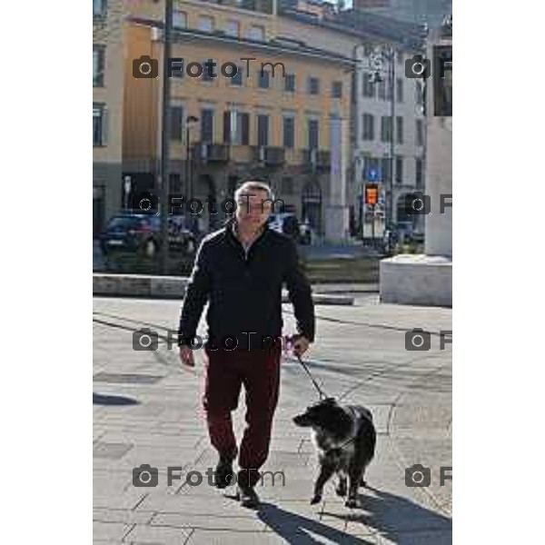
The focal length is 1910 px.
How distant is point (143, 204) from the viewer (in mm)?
9497

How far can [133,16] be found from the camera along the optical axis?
836 centimetres

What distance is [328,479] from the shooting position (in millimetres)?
8336

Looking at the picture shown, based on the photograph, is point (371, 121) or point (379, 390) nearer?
point (371, 121)

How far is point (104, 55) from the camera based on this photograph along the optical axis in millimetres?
8112

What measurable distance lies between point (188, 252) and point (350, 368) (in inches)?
111

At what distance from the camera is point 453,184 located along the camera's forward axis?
279 inches

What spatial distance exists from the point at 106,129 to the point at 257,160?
0.78 meters

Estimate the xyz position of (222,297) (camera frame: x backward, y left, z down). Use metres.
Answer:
(-8.05, 0.21, 0.11)

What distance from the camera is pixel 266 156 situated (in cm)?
850

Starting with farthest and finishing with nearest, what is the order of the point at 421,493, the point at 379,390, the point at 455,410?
the point at 379,390, the point at 421,493, the point at 455,410

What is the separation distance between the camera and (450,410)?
1162cm

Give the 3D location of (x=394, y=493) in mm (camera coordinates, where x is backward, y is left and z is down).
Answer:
(-8699, -558, 1010)

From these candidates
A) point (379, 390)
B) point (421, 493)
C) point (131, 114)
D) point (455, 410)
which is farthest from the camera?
point (379, 390)

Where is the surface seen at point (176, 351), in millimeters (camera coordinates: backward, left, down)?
(-14795, 744, 610)

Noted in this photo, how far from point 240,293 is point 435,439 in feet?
8.72

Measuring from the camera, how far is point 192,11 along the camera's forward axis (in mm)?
8895

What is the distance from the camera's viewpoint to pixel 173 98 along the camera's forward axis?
381 inches

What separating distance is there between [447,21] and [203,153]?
7.92 ft

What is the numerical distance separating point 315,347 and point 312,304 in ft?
28.0

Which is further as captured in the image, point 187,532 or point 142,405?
point 142,405

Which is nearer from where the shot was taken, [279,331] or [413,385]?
[279,331]

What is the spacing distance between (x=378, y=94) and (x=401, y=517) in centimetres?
263
